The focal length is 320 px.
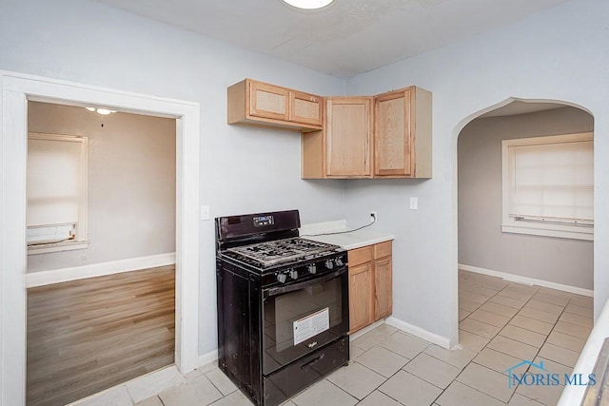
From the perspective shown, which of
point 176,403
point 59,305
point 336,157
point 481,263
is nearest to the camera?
point 176,403

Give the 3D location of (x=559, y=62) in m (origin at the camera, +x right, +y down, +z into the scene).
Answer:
(1.75, -0.97, 2.20)

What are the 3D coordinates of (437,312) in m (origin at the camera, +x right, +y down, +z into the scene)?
(1.21, 1.00, 2.92)

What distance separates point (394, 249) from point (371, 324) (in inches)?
30.6

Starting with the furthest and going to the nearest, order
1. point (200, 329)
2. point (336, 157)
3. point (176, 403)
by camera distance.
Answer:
point (336, 157) → point (200, 329) → point (176, 403)

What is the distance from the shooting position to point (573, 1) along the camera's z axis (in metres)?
2.11

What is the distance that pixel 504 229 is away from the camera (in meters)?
4.71

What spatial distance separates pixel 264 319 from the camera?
6.73 ft

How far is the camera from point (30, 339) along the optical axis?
2934mm

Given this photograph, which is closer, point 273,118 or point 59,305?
point 273,118

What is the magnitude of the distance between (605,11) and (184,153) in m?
2.96

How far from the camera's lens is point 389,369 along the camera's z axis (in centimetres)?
251

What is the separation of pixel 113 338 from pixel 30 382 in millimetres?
679

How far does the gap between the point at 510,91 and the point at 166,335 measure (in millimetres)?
3648

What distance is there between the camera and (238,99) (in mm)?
2525

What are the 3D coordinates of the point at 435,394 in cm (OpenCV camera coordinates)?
(91, 132, 221)

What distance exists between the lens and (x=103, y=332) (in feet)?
10.2

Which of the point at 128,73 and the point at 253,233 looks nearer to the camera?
the point at 128,73

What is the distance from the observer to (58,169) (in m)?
4.45

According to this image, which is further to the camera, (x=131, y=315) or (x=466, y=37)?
(x=131, y=315)

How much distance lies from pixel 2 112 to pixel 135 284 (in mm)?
3202

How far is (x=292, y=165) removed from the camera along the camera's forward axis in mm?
3189

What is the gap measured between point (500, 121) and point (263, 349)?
465cm
